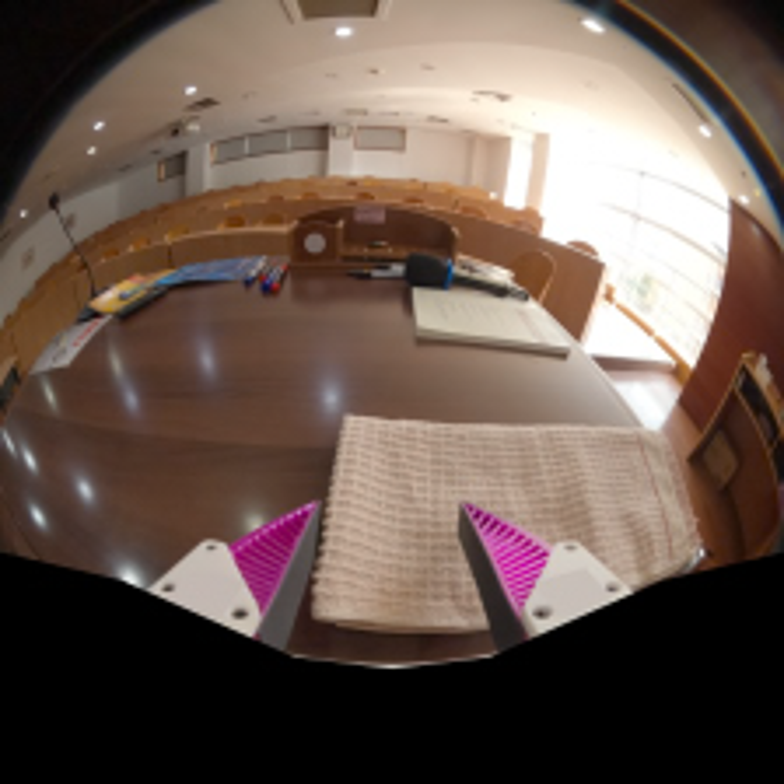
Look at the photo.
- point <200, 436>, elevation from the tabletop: 0cm
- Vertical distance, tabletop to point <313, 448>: 0cm
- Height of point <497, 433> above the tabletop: 2cm
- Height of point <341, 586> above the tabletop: 3cm
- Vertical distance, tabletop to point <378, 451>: 2cm
